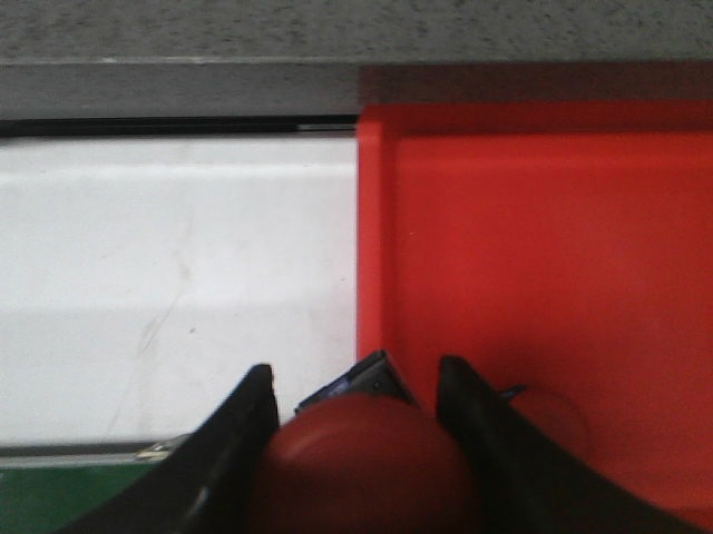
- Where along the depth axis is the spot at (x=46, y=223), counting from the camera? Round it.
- 13 inches
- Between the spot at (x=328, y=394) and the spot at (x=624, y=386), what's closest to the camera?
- the spot at (x=328, y=394)
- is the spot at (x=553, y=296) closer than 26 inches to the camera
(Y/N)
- Y
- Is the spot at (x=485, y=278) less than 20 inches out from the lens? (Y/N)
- Y
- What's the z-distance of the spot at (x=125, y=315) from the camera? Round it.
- 12 inches
